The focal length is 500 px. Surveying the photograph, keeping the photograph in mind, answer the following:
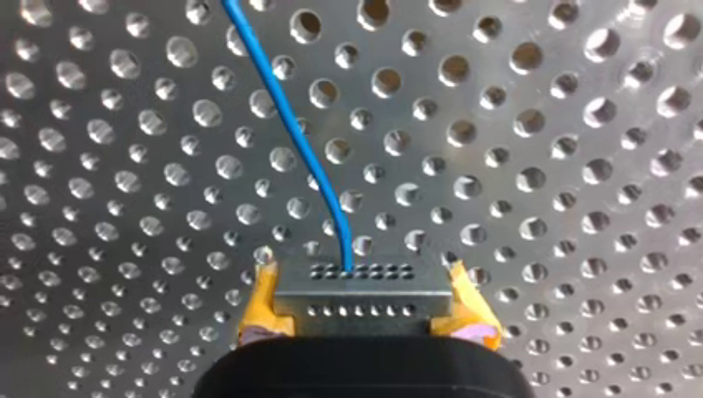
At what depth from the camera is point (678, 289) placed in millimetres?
183

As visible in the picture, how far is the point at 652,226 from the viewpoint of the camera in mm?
170

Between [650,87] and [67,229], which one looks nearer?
[650,87]

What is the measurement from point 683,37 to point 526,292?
0.327ft

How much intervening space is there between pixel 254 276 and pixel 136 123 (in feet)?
0.242

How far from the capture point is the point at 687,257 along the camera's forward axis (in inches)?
6.89

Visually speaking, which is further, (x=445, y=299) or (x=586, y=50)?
(x=586, y=50)

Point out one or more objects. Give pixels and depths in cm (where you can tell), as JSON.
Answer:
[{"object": "grey connector", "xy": [365, 302], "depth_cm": 11.4}, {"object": "blue cable", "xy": [290, 125]}]

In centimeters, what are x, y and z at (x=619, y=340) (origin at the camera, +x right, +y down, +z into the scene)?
(10.6, 5.1, 20.1)

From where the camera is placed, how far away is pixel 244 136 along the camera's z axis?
0.557 feet

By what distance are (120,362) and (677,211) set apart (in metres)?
0.248

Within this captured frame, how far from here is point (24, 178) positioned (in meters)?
0.189

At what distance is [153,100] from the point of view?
165 millimetres

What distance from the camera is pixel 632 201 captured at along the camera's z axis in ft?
0.543

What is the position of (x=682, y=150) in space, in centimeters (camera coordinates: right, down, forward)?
(10.1, -1.9, 15.4)

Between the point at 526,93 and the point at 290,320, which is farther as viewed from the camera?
the point at 526,93

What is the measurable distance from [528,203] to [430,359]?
4.14 inches

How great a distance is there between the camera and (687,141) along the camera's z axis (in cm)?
15.2
